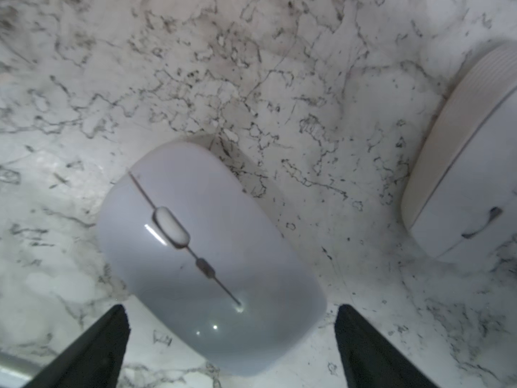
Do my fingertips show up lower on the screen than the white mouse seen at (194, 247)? yes
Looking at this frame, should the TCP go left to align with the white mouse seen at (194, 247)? yes
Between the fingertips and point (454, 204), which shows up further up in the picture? point (454, 204)
